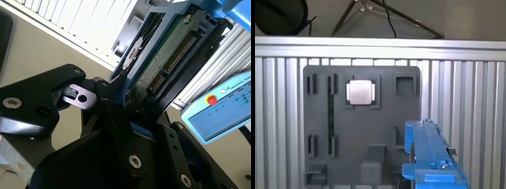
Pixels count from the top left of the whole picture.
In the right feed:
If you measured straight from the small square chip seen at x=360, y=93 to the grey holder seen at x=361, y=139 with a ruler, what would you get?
approximately 8 centimetres

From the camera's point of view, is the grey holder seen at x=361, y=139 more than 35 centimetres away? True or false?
true

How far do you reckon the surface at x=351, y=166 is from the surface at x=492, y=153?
approximately 26 centimetres

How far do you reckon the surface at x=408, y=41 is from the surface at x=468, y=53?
approximately 11 centimetres

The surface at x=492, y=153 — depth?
approximately 54 centimetres

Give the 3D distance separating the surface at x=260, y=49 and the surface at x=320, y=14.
approximately 83 centimetres

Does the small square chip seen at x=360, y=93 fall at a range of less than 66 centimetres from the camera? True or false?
true

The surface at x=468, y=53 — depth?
approximately 54 centimetres

